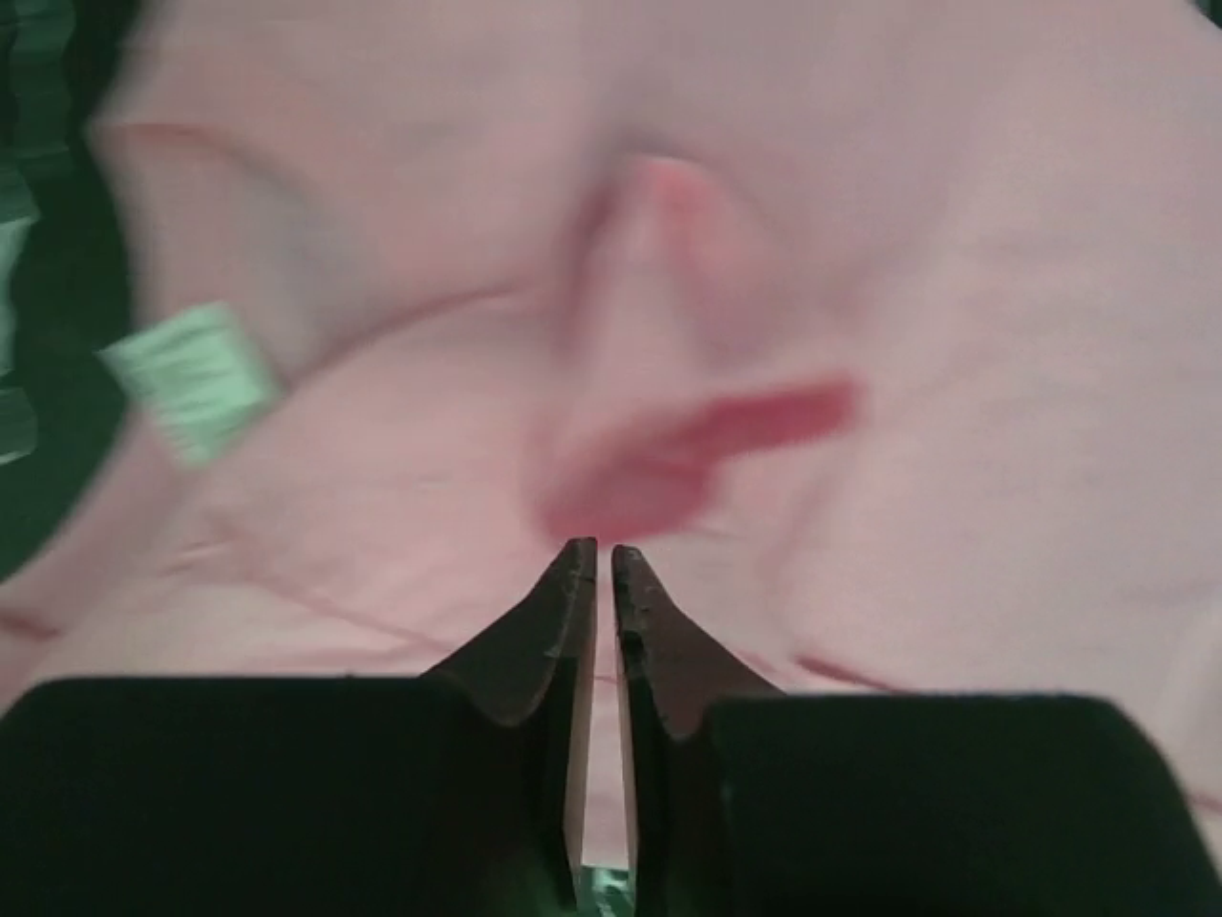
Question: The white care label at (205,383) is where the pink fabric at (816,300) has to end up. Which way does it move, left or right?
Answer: left

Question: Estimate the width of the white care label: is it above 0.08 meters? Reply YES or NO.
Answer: NO

